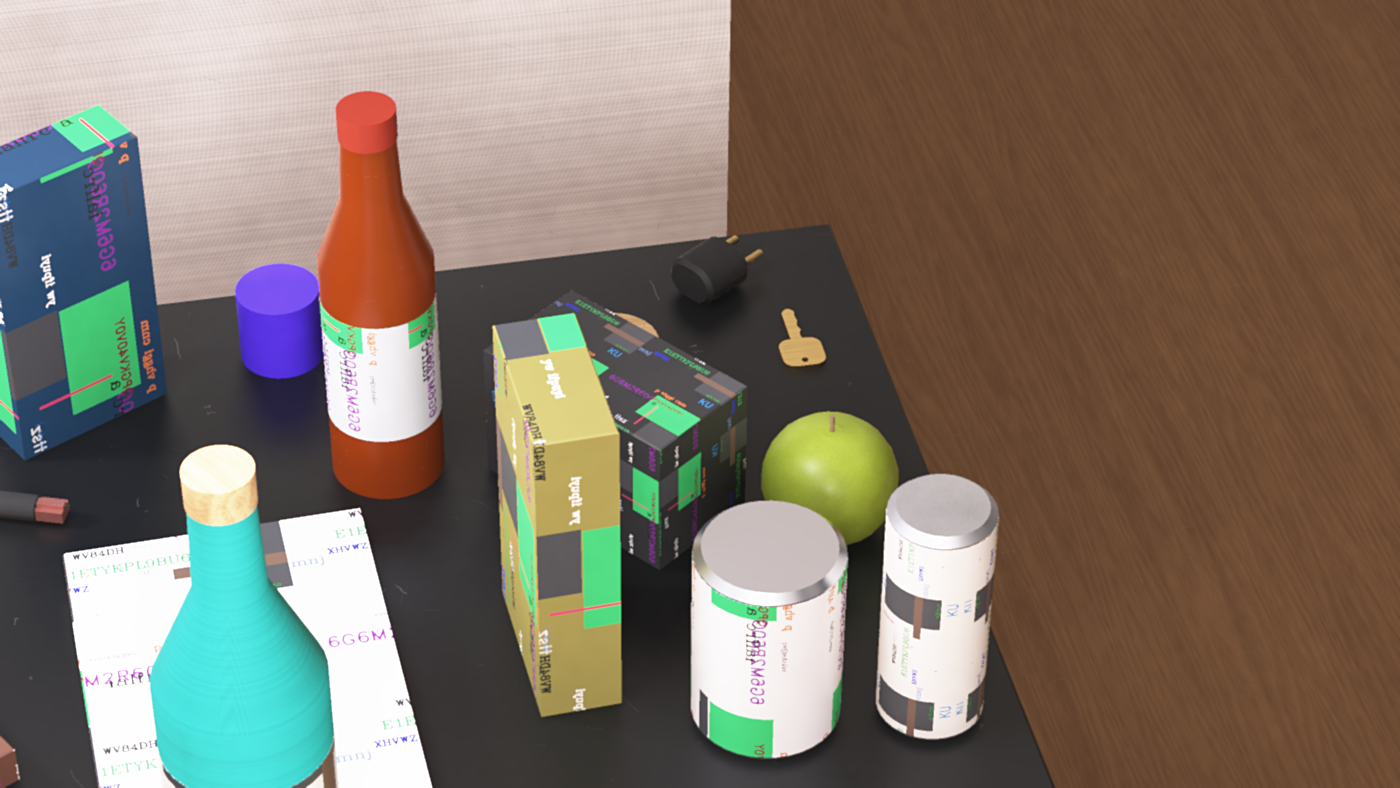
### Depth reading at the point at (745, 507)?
5.5 ft

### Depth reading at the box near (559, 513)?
5.3 ft

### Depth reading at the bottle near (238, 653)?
4.7 ft

